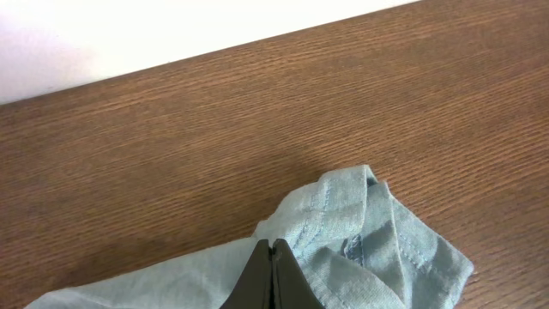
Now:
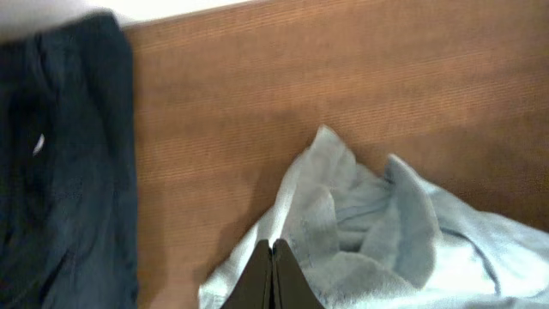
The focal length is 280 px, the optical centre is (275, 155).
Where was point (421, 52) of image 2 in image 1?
[188, 171]
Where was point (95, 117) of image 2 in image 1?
out of view
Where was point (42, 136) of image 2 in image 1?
out of view
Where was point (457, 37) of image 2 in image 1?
[242, 141]
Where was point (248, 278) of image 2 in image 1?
on the gripper
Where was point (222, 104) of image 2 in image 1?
out of view
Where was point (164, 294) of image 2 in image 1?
out of view
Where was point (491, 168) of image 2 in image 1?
out of view
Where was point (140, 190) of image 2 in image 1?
out of view
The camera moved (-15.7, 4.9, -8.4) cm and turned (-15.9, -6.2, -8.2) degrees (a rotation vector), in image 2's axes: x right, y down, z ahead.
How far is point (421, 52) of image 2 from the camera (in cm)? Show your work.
Match in image 1: (188, 171)
Lens distortion: small
Corrected for the turn = (188, 171) rotated by (15.9, 6.2, 8.2) degrees = (223, 82)
Shift in x = 223 - 421 = -198 px
Pixels from centre = 223 - 275 = -52 px
Depth = (focal length · move right - pixels from centre · move ahead) / shift = (280 · (-15.7) - (-52) · (-8.4)) / (-198) = (-4396 - 436.8) / (-198) = -4832.8 / (-198) = 24.4 cm
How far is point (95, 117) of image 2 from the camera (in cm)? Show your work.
Match in image 1: out of view, so can't triangulate
Depth ≈ 21.4 cm
